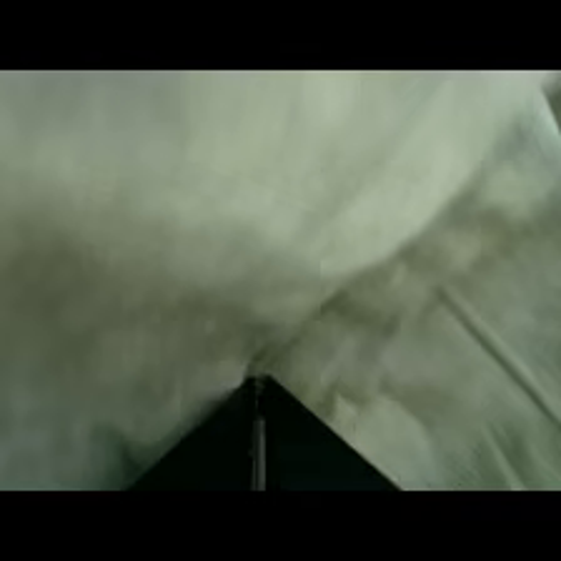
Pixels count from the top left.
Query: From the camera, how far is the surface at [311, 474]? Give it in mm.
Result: Maybe 108 mm.
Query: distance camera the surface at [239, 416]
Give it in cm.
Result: The surface at [239, 416] sits about 13.5 cm away.
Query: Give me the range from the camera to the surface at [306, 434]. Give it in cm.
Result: 12.5 cm from the camera.
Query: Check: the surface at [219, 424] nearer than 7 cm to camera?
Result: no
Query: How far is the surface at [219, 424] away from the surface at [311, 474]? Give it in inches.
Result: 1.1 in or so.
